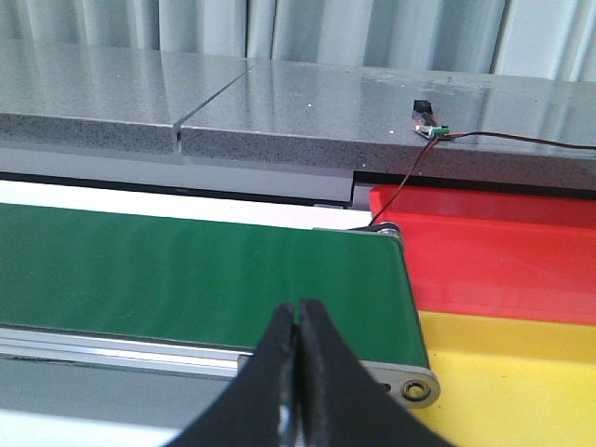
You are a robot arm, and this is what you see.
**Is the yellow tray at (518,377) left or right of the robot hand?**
right

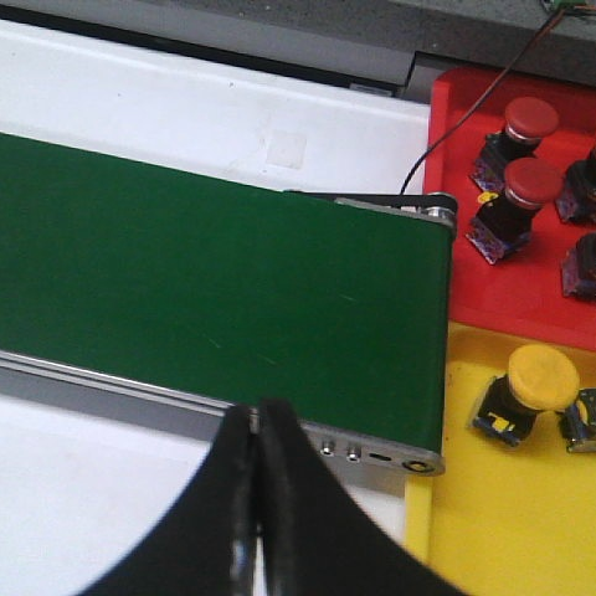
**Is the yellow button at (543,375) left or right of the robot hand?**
right

